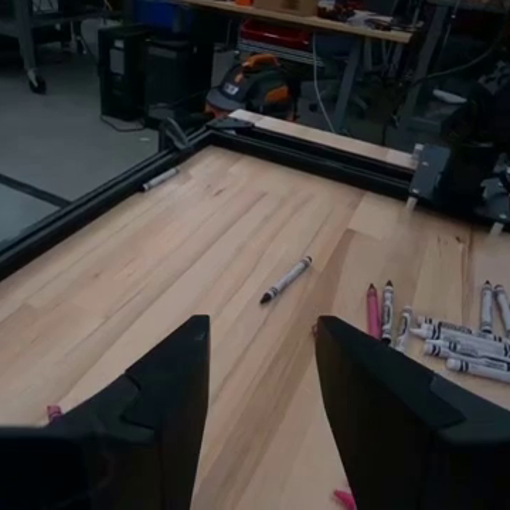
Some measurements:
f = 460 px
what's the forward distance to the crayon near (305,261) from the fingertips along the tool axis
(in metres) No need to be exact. 0.35 m
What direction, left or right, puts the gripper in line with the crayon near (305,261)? right
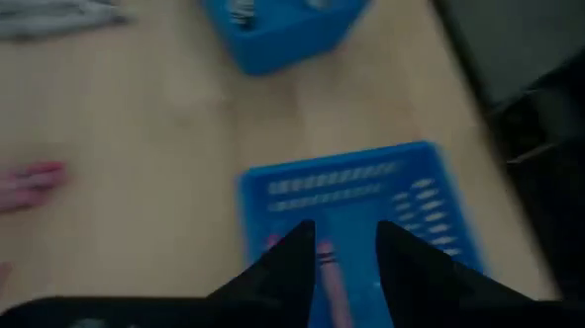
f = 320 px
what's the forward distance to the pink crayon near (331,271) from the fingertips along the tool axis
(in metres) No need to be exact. 0.07 m
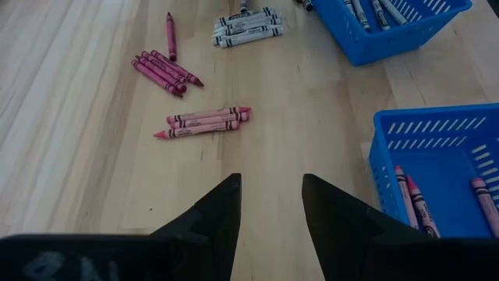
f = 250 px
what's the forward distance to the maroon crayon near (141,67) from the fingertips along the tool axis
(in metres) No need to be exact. 0.23 m
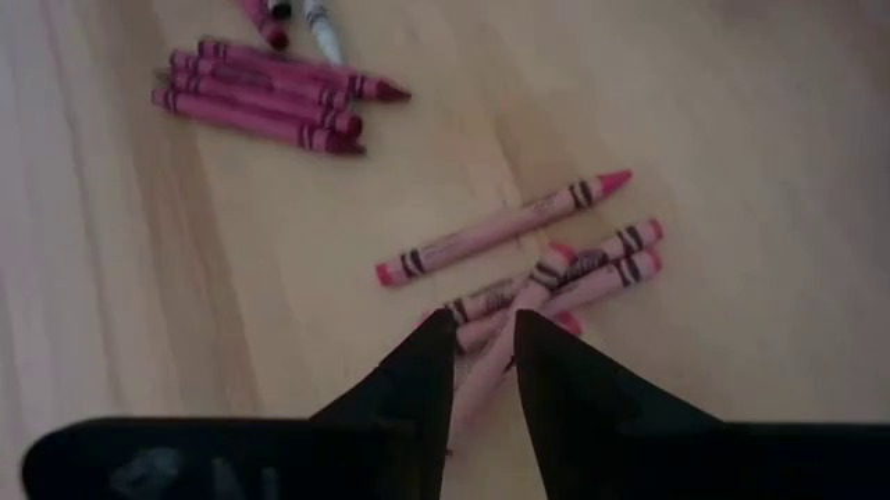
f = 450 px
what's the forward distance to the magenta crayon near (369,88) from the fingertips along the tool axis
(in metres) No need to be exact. 0.08 m
